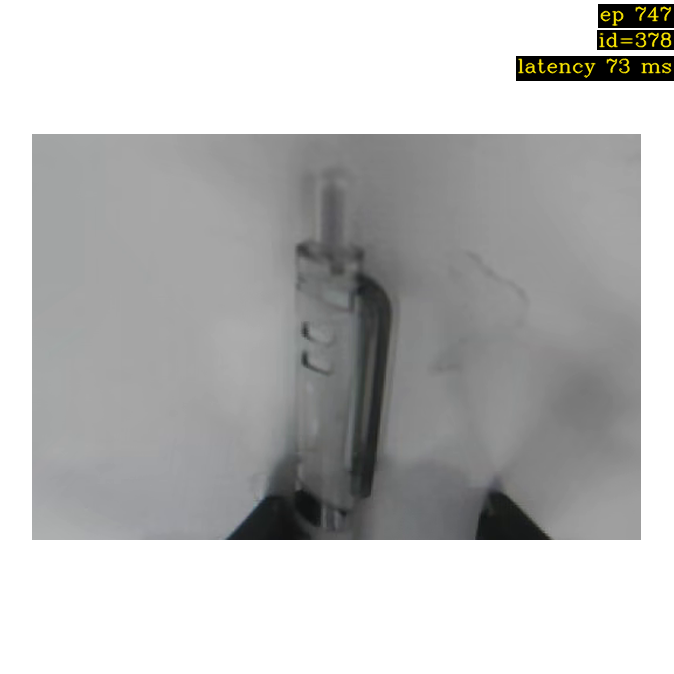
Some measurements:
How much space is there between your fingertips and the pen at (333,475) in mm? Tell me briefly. Distance is 21 millimetres.
